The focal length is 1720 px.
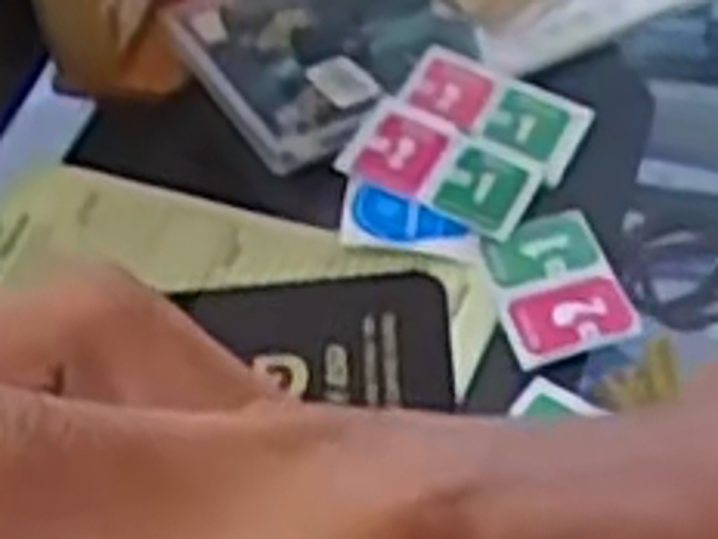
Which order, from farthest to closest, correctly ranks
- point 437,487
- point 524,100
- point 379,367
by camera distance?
1. point 524,100
2. point 379,367
3. point 437,487

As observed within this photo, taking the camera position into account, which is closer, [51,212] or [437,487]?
[437,487]

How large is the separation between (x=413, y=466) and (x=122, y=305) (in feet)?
0.160

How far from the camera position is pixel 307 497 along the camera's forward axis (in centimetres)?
24.2

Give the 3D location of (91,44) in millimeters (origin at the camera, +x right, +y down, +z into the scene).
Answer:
(-81, -68, 528)

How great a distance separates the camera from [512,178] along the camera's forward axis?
1.627ft

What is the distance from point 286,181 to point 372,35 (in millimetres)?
63

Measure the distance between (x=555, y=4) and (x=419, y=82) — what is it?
2.67 inches

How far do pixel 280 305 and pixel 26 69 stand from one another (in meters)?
0.125

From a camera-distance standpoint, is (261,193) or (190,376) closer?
(190,376)

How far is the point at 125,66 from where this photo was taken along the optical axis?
53.2cm

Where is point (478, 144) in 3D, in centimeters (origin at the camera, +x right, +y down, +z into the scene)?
(3.5, -3.7, 50.5)

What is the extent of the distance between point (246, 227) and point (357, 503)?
26.0 centimetres

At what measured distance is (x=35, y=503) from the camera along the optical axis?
230 mm

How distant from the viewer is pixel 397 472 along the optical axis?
0.248 m

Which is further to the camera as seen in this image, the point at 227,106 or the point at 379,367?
the point at 227,106

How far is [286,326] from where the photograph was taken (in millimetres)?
466

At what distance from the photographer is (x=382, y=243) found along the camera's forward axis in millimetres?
478

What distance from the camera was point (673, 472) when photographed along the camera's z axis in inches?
10.73

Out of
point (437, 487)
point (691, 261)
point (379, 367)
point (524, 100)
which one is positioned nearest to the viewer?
point (437, 487)

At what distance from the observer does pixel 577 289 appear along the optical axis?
465 millimetres

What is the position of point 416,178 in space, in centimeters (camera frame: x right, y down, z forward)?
(1.7, -2.6, 49.8)

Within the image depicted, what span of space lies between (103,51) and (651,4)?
174mm
